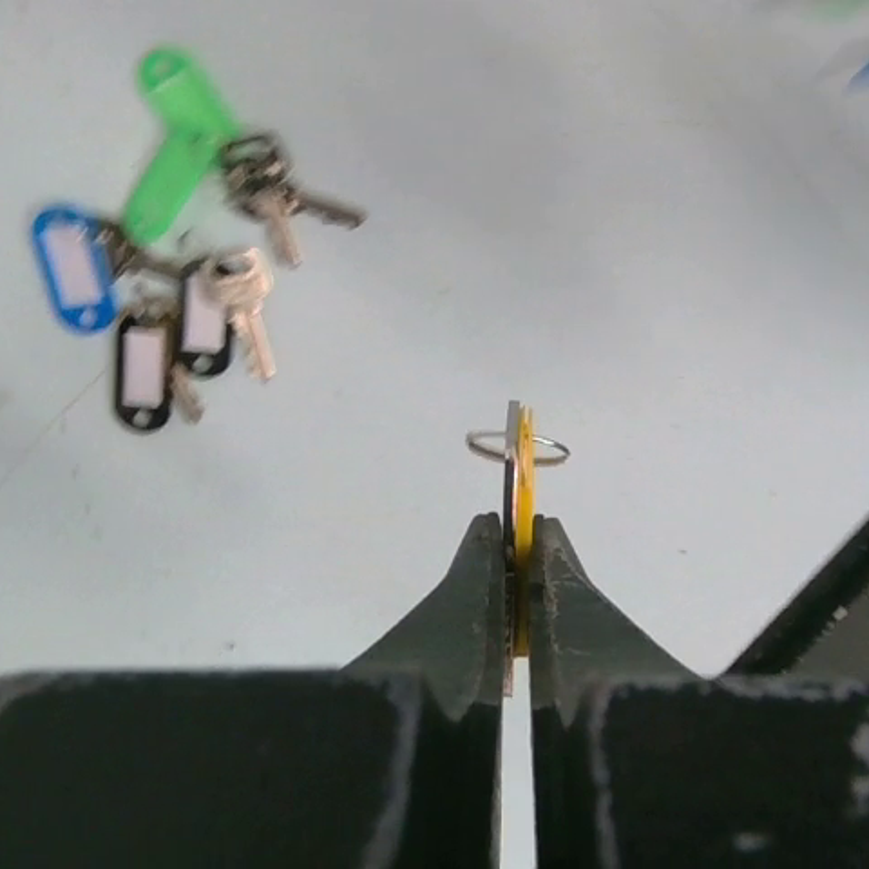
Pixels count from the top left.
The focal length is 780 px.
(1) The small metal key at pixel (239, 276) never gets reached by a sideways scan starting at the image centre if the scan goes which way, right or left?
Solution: right
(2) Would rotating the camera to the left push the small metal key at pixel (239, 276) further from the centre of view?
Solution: no
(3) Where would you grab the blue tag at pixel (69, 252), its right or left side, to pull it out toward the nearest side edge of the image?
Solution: left
